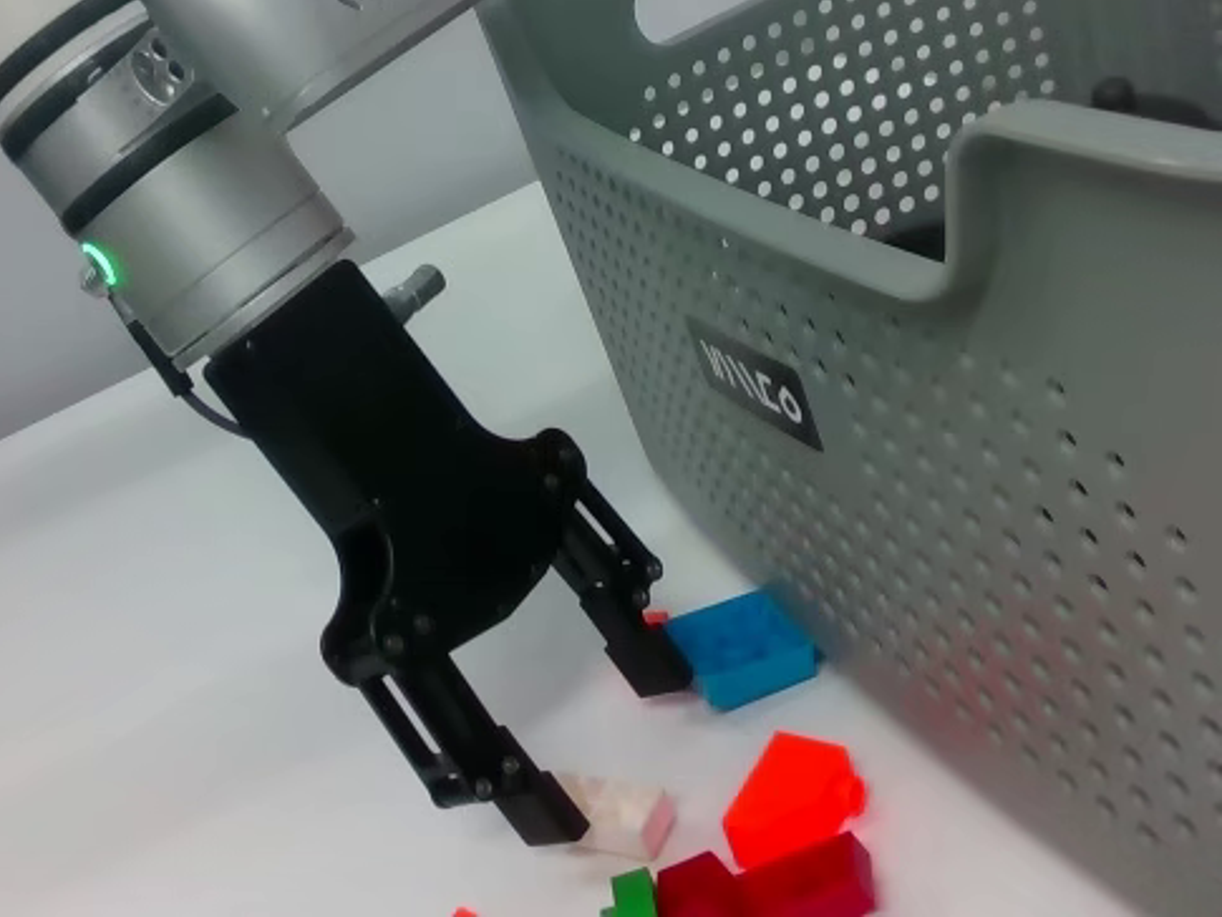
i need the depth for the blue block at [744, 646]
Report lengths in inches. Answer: 15.8 inches
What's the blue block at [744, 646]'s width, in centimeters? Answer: 2.8 centimeters
